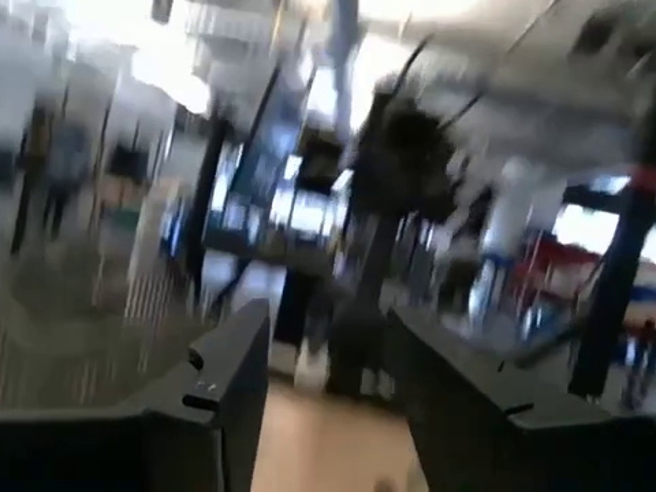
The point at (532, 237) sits 374 cm from the camera.
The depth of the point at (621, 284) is 68 cm.
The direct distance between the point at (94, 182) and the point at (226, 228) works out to 311 cm.
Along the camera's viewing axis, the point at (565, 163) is 367 cm out.
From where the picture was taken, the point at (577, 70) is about 354 cm away.
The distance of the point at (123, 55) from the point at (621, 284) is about 417 cm.
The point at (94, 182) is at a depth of 384 cm.
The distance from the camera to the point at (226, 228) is 134 cm.
